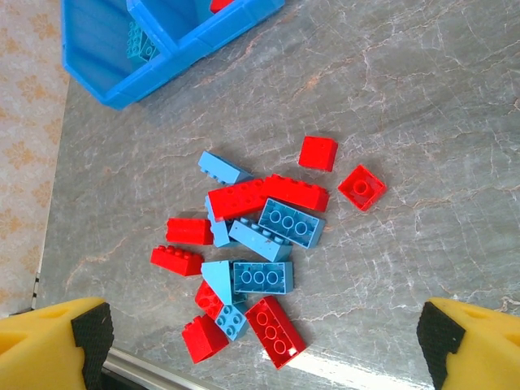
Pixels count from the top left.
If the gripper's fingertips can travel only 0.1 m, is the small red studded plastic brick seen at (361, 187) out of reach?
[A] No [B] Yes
[B]
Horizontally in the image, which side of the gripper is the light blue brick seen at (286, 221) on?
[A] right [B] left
[A]
